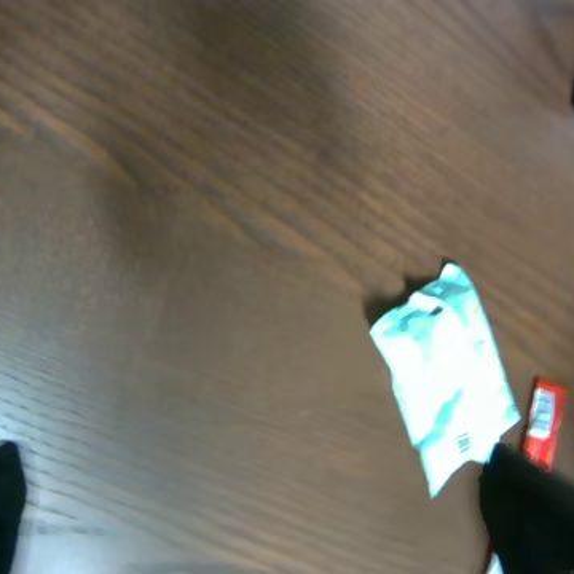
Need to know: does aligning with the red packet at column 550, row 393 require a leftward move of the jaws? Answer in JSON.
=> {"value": false}
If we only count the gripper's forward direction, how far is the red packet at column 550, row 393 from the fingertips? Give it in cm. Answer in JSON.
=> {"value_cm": 23.9}
